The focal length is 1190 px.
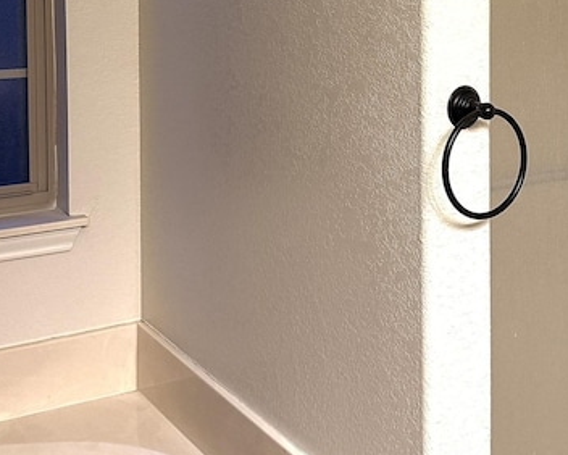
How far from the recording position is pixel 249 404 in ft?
6.55

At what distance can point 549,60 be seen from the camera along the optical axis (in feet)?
6.26

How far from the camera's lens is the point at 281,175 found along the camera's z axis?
1.81 meters

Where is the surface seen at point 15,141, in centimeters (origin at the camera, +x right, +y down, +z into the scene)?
(-51, -16, 232)

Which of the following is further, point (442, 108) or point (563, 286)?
point (563, 286)

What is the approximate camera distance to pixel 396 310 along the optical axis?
1.54 meters

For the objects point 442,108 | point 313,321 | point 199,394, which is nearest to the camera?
point 442,108

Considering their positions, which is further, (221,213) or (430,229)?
(221,213)

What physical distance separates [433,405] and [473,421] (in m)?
0.08

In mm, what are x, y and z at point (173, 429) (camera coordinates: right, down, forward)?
(-209, 384, 2251)

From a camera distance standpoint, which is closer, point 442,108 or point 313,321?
point 442,108

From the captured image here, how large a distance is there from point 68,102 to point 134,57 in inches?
6.4

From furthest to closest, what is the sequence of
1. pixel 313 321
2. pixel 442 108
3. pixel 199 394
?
pixel 199 394
pixel 313 321
pixel 442 108

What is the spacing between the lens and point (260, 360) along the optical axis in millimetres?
1939

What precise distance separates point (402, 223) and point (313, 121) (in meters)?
0.26

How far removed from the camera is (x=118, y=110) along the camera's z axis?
2.33 m

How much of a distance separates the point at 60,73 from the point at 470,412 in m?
1.11

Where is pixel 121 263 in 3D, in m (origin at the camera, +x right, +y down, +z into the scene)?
(-0.32, 0.07, 2.39)

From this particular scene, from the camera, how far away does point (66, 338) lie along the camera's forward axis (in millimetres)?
2339

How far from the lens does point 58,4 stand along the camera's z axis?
7.41 ft

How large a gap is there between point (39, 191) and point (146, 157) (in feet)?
0.71

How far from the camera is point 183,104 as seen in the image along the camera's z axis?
2137 mm

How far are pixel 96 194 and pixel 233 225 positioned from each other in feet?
1.48
